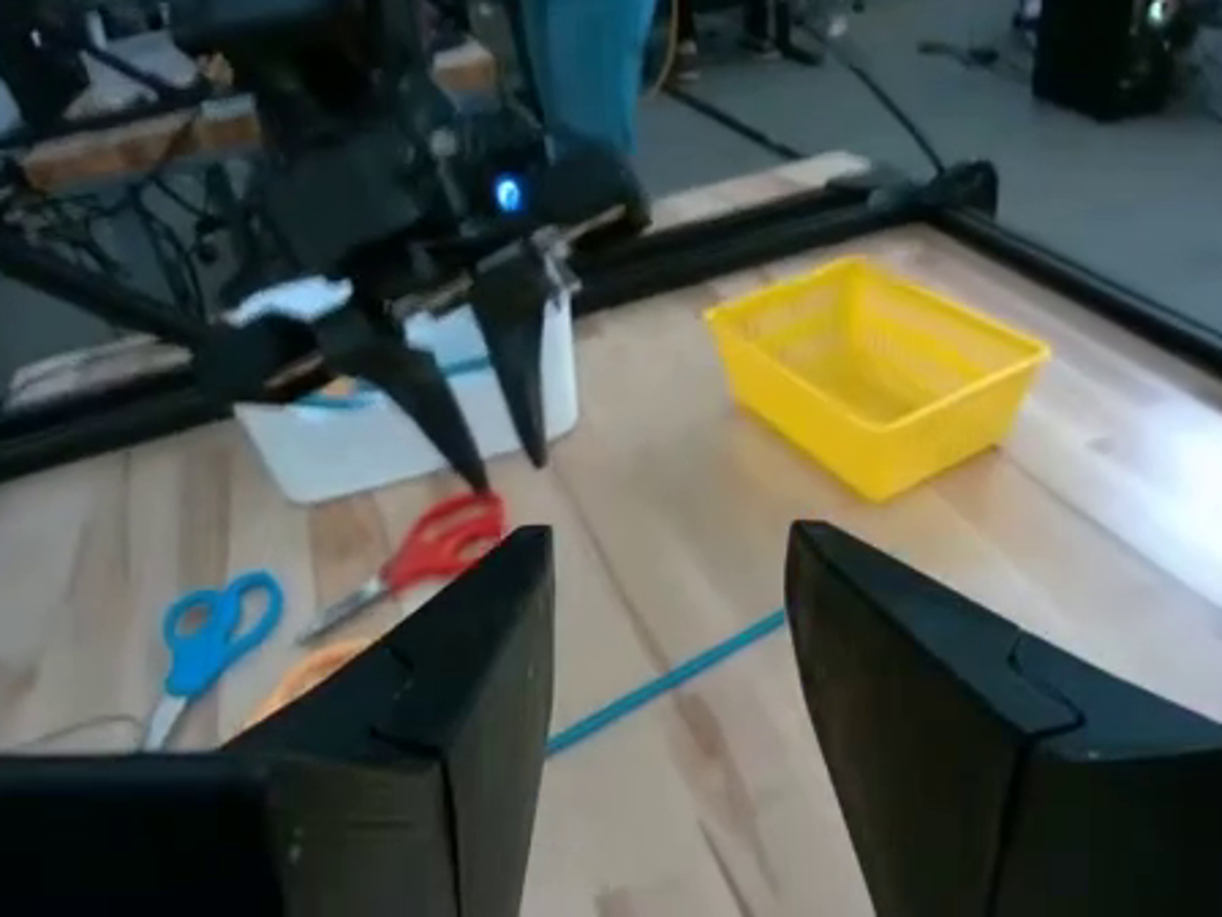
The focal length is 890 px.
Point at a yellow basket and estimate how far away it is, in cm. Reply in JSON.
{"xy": [872, 368], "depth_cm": 53.4}
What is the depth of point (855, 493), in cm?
45.1
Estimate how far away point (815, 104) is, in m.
3.63
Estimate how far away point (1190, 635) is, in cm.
35.0
